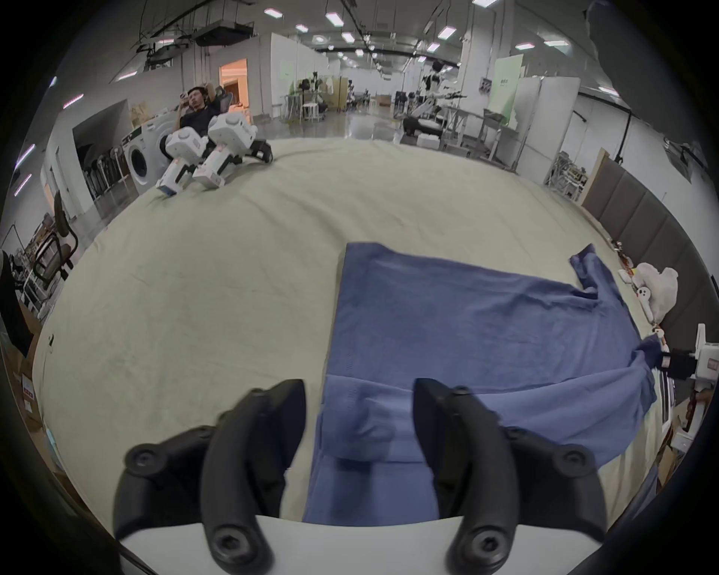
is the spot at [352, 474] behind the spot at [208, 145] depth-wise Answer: No.
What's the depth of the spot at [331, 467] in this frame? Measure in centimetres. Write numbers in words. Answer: Twelve centimetres.
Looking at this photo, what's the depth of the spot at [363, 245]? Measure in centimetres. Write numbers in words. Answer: Twenty-six centimetres.
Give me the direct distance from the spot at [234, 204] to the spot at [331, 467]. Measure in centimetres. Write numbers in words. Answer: Forty-two centimetres.
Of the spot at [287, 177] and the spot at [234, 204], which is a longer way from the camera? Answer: The spot at [287, 177].
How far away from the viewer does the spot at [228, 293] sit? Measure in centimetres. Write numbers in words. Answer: Twenty-one centimetres.
